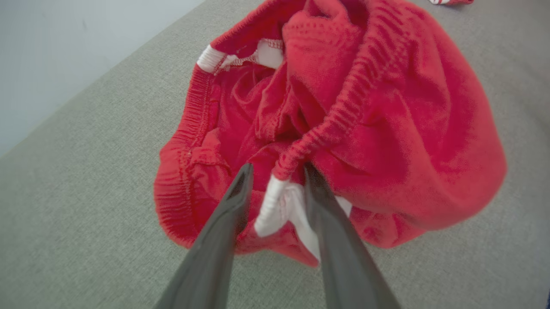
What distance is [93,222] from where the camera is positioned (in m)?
0.148

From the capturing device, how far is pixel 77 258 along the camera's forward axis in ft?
0.451

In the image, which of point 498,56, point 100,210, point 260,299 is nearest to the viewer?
point 260,299

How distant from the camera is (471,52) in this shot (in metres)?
0.220

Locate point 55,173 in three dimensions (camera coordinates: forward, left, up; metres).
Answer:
(0.172, 0.189, -0.009)

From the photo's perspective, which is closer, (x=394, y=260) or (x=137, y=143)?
(x=394, y=260)

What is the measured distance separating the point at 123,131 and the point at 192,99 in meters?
0.078

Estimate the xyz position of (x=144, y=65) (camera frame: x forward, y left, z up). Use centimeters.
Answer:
(23.5, 14.9, 11.2)

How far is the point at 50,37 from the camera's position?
0.943 feet

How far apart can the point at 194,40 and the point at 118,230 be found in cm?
22.0

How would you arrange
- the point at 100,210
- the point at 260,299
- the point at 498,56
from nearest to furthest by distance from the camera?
the point at 260,299 < the point at 100,210 < the point at 498,56

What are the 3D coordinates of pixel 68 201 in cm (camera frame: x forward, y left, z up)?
(15.8, 16.2, -3.1)

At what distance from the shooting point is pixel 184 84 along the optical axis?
0.677ft

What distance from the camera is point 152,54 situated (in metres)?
0.245

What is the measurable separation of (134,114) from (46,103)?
27.2cm

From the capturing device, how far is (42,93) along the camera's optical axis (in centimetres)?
31.0

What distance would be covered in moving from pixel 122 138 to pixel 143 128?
0.066 ft

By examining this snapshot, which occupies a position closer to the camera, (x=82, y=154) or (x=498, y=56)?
(x=82, y=154)

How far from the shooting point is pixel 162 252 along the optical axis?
0.451ft

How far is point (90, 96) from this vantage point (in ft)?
0.720

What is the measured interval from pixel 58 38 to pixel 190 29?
0.739 feet

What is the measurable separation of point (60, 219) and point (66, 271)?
42 millimetres

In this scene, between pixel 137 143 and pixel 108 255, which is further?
pixel 137 143
